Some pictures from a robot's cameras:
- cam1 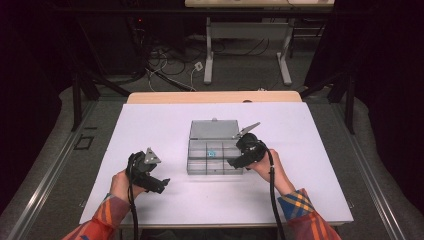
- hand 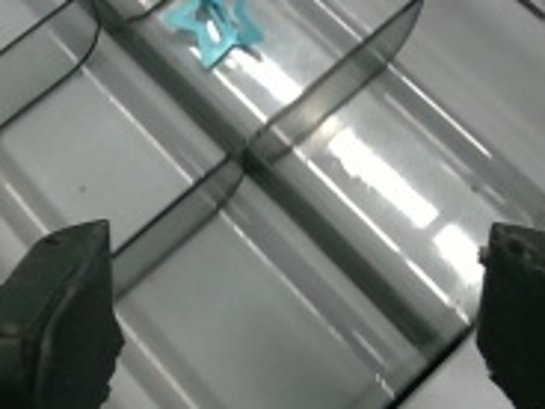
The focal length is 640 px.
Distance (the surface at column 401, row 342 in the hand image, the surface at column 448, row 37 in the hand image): 9 cm
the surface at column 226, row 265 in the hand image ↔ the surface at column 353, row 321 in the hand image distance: 3 cm
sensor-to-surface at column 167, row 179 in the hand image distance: 17 cm
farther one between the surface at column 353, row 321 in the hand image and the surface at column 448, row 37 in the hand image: The surface at column 448, row 37 in the hand image
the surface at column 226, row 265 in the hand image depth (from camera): 16 cm
